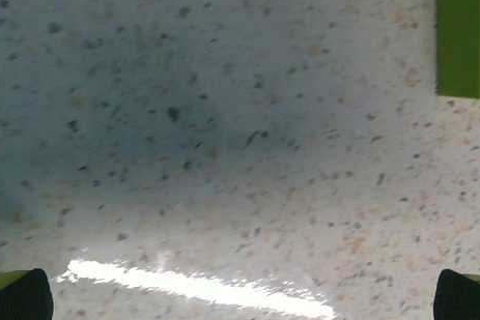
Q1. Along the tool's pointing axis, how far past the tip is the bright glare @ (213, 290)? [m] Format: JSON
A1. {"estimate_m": 0.027}

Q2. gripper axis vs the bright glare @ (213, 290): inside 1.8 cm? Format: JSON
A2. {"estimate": false}

